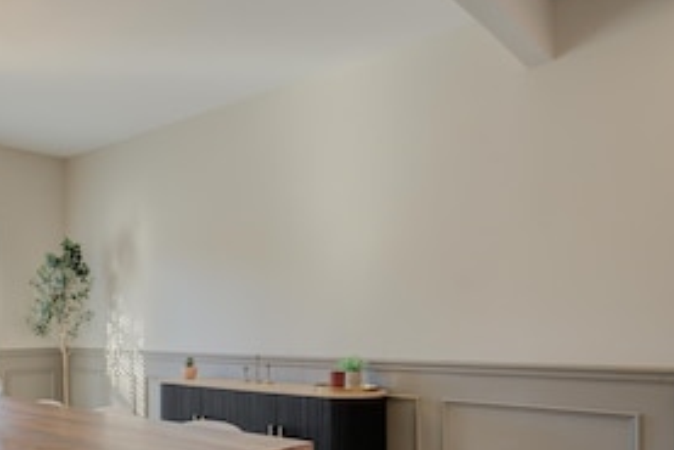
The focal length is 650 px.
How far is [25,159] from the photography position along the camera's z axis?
5636mm

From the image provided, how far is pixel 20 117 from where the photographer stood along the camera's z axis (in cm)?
478

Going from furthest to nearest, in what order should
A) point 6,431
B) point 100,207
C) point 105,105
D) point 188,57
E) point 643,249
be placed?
point 100,207 > point 105,105 > point 188,57 > point 643,249 > point 6,431

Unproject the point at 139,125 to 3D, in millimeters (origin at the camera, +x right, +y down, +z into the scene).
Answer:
(-1606, -798, 5177)

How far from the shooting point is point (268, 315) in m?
4.44

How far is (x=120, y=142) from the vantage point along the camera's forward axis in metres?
5.54

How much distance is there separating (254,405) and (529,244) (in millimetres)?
1737

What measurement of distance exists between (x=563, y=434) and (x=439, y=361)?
688 millimetres

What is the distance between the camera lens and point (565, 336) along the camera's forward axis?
11.4 ft

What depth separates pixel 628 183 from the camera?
3.42m

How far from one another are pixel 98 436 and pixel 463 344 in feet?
7.18

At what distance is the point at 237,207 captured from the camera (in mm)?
4701

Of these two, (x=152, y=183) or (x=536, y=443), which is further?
(x=152, y=183)

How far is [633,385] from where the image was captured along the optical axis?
3276 millimetres

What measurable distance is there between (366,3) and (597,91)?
1.17 m

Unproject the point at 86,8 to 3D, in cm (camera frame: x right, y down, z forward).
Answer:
(-127, -108, 325)

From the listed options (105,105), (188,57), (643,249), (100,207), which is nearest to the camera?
(643,249)

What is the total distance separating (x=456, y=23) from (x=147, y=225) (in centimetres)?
275

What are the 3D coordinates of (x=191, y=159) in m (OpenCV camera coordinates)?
(-1.16, -0.50, 5.03)

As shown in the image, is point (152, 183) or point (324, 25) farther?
point (152, 183)

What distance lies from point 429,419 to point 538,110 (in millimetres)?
1695

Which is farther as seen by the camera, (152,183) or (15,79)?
(152,183)

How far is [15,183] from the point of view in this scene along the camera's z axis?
5.51 metres
